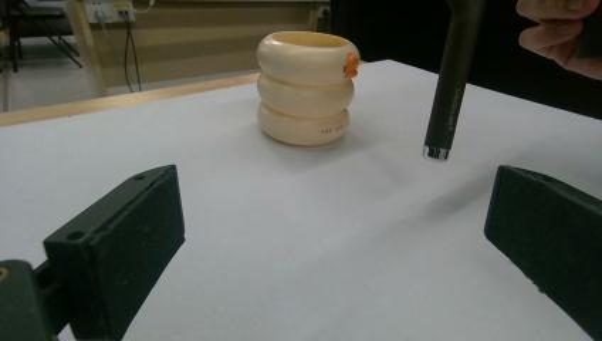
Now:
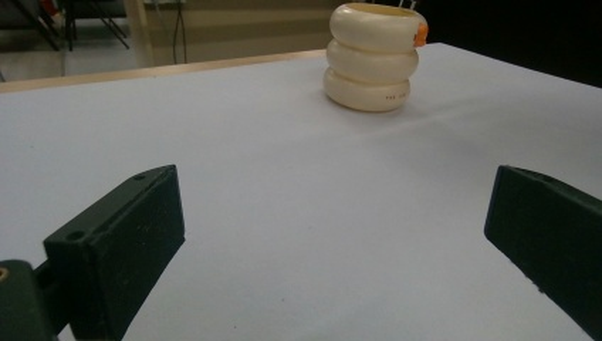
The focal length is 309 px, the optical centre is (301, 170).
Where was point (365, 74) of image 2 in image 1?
[297, 108]
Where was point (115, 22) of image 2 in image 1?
[66, 39]
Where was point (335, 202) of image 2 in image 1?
[255, 268]
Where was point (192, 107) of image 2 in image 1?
[108, 153]
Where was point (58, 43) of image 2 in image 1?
[2, 64]
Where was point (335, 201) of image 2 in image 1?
[255, 266]
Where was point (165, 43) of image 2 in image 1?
[115, 63]
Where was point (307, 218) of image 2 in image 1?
[218, 294]
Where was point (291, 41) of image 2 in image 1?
[250, 57]
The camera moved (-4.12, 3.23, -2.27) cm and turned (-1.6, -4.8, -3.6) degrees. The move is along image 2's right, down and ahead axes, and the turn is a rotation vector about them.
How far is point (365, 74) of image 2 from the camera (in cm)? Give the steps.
Match in image 1: (297, 108)
Lens distortion: small
With the camera's turn undone = (297, 108) rotated by (1.6, 4.8, 3.6) degrees = (327, 99)
Shift in x = 327 - 365 = -38 px
Pixels from centre = 327 - 301 = 26 px
Depth = (focal length * move right - pixels from centre * move ahead) / shift = (309 * (-4.12) - 26 * (-2.27)) / (-38) = (-1273.08 - (-59.02)) / (-38) = -1214.06 / (-38) = 31.9 cm
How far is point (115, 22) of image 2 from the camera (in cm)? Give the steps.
Match in image 1: (66, 39)
Lens distortion: small
With the camera's turn undone = (66, 39) rotated by (1.6, 4.8, 3.6) degrees = (110, 23)
Shift in x = 110 - 115 = -5 px, too small to triangulate
Depth by eye ≈ 293.7 cm
